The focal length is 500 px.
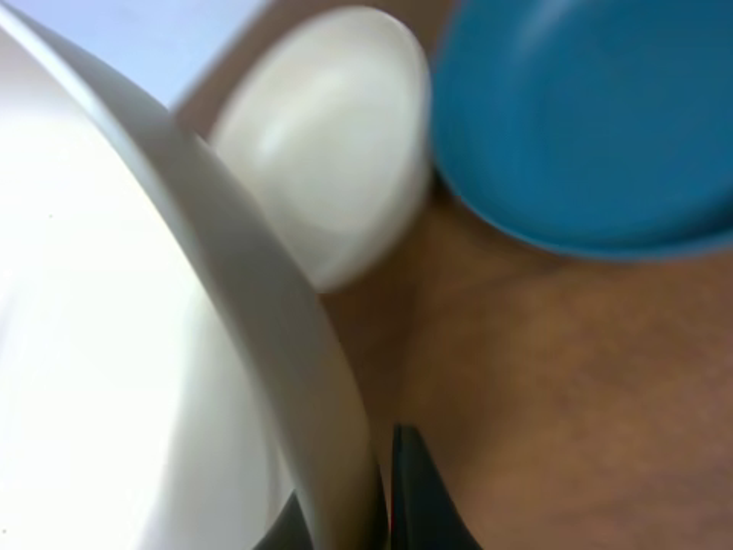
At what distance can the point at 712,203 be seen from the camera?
0.209 meters

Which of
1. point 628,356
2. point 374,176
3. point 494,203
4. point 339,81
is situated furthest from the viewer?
point 339,81

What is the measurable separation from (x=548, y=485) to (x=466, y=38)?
22.6 cm

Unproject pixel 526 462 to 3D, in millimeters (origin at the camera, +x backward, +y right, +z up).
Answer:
(-228, 73, -86)

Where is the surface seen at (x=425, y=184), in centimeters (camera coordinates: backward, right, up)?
(-29.7, 3.5, 5.4)

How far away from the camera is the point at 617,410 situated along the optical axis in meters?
0.211

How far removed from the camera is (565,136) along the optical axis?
0.258 metres

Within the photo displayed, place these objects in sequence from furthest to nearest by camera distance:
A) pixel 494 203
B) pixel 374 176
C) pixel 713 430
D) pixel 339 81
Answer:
pixel 339 81
pixel 374 176
pixel 494 203
pixel 713 430

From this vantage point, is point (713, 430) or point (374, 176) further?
point (374, 176)

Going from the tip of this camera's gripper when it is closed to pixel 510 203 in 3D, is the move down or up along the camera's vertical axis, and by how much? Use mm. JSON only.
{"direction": "up", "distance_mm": 72}

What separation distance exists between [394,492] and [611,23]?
0.277 metres

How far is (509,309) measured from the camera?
0.254 meters

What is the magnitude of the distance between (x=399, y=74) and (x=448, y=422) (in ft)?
0.734

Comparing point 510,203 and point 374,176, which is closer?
point 510,203

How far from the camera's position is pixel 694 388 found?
0.646 ft

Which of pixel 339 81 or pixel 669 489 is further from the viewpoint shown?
pixel 339 81

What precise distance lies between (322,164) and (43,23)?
337 millimetres

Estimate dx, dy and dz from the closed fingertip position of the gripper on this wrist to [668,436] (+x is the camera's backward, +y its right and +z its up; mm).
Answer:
(-103, 122, -30)

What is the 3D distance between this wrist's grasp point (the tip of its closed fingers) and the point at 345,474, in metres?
0.021

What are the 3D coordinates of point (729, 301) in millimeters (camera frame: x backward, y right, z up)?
(-198, 144, -11)

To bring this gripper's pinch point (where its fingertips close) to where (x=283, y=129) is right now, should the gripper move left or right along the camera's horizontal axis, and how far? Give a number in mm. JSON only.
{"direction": "left", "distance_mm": 65}

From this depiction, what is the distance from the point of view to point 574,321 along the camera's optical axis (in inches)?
9.14

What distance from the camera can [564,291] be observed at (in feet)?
0.784

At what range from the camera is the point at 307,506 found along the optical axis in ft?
0.212

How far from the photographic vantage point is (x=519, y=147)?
27.2 centimetres

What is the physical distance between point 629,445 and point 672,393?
0.090 feet

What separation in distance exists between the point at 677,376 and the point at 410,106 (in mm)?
223
